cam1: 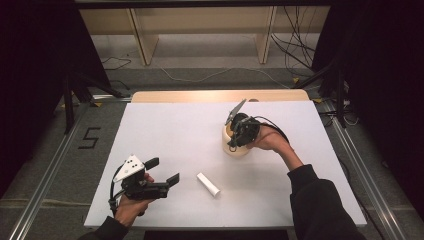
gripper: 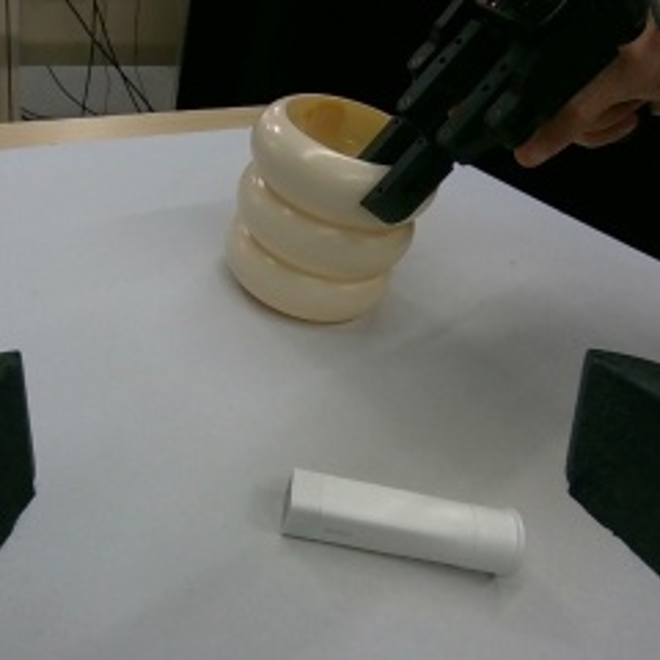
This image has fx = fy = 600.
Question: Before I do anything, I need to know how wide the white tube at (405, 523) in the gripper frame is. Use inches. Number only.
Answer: 1.0

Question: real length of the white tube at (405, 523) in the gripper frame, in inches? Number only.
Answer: 3.6

